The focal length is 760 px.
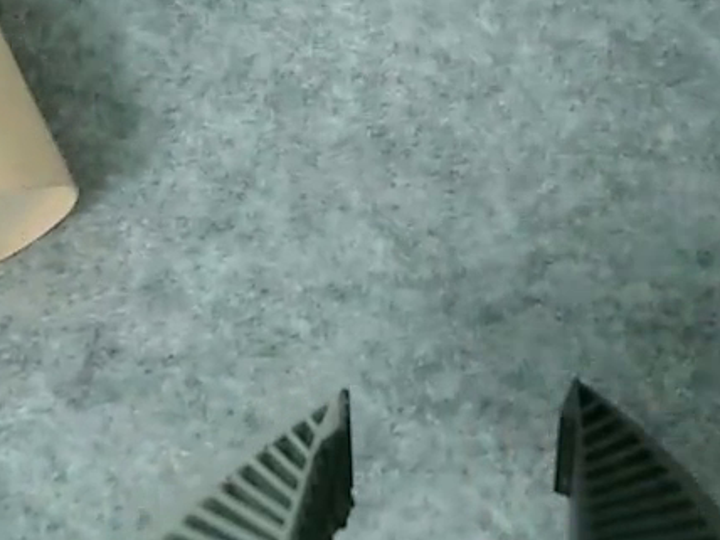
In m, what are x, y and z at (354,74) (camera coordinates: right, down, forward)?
(-0.001, -0.051, 0.200)

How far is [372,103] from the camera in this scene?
19.9 cm

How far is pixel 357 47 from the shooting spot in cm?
20.0

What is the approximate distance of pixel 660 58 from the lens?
19.5cm

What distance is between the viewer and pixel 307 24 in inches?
7.92

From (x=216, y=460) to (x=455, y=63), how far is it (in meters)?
0.119

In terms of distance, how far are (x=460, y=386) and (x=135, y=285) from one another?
8.6 cm

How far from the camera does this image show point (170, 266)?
0.199 m

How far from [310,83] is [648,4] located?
9.1 centimetres

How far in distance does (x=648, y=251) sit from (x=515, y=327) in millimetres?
39

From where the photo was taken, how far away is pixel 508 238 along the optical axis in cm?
19.5

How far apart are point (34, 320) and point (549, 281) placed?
0.130 metres

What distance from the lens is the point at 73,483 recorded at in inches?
7.81

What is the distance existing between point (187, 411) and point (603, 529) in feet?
0.425

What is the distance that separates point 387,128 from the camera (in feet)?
0.652

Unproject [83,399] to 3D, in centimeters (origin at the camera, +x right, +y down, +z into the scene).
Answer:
(-6.9, 3.3, 19.9)

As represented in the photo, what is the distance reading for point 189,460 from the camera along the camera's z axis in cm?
19.6

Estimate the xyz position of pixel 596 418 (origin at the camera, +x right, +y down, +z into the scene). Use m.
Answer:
(0.036, 0.022, 0.113)
